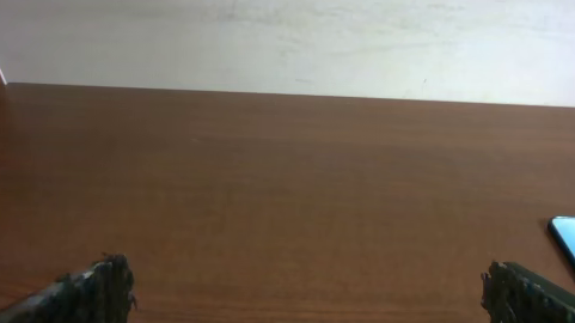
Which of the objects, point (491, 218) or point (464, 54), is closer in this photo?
point (491, 218)

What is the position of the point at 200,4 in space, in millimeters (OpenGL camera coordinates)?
(-129, 234, -575)

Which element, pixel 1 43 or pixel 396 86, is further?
pixel 1 43

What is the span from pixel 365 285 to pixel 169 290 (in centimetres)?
15.3

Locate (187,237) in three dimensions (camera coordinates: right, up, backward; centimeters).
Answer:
(-9.0, -6.8, -36.1)

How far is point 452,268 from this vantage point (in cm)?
32.0

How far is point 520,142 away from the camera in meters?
0.490

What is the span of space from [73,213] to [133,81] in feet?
1.074

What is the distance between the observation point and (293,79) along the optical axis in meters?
0.620

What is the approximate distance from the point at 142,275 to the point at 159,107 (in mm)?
335

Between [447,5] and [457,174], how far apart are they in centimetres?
25.7

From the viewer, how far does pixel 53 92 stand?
2.134 ft

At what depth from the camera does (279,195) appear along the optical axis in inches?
16.16

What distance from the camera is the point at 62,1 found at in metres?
0.603

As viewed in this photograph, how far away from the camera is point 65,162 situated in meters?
0.475

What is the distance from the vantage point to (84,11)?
606 millimetres

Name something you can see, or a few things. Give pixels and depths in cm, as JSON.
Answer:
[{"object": "white wall", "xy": [326, 10], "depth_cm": 55.4}]

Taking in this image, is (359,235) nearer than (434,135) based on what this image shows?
Yes
